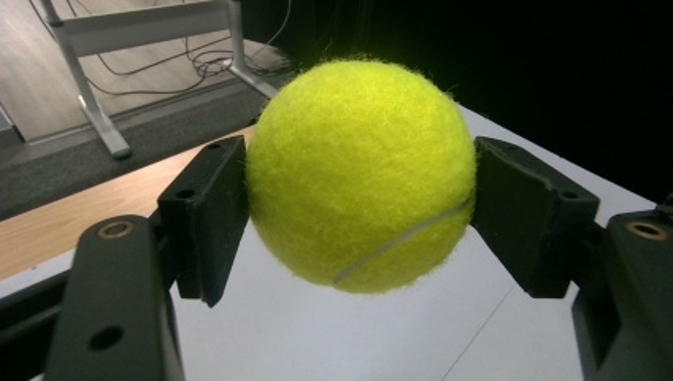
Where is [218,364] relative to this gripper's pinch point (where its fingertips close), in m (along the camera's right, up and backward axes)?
(-0.093, -0.134, -0.148)

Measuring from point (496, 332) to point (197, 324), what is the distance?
0.253m

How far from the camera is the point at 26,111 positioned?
61.29 inches

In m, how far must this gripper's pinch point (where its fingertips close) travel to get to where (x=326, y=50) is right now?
1.805

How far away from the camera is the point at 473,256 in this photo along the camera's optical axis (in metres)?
0.360

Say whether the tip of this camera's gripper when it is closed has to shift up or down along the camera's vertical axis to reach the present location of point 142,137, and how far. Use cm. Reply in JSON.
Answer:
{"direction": "up", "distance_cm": 23.1}

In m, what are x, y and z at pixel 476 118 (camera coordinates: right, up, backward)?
(0.233, 0.120, -0.569)

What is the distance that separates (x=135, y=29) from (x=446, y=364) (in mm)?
1781

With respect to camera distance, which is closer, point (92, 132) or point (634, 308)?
point (634, 308)

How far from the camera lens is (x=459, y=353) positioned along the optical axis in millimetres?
284

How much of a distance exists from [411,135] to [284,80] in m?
2.058

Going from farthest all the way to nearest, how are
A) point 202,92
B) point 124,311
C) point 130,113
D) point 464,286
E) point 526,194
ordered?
point 202,92, point 130,113, point 464,286, point 526,194, point 124,311

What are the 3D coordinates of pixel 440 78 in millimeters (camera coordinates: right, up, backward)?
(401, 431, -1320)

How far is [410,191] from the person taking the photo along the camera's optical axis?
0.089 meters

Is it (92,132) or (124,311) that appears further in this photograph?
(92,132)

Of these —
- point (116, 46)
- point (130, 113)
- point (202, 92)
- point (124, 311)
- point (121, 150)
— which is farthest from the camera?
point (202, 92)

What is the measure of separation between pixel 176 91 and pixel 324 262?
200.4cm

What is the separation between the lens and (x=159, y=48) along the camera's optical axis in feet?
7.121

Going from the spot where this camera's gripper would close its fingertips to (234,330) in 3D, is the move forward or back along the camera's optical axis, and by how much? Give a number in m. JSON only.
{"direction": "forward", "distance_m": 0.167}

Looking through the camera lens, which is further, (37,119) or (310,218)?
(37,119)

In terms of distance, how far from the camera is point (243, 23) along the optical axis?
1.989 m

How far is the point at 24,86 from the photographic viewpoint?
1703mm

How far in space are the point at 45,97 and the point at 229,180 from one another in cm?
212.9

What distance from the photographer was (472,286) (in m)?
0.333

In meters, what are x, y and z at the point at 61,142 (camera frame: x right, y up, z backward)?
(-1.157, 0.204, -1.436)

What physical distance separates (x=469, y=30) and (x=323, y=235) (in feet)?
4.148

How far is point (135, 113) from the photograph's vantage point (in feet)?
5.392
